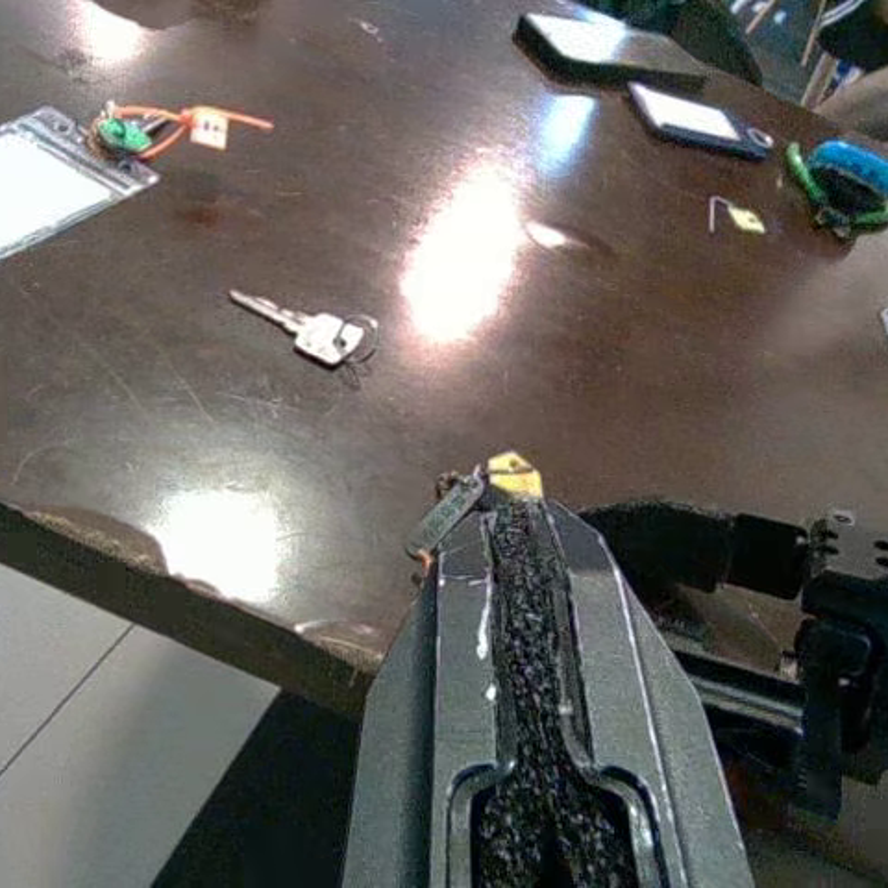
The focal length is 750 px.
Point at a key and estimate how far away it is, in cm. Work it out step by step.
Position in the image: (324, 337)
Opposite edges: (229, 297), (353, 350)
Size in the image = sqrt((353 - 229)**2 + (350 - 297)**2) = 135 px
Actual size ~ 5.2 cm
Depth = focal length * actual size / size in the image = 750 * 5.2 / 135 = 28.9 cm
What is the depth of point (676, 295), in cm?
39.8
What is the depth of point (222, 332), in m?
0.275
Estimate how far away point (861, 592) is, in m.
0.177
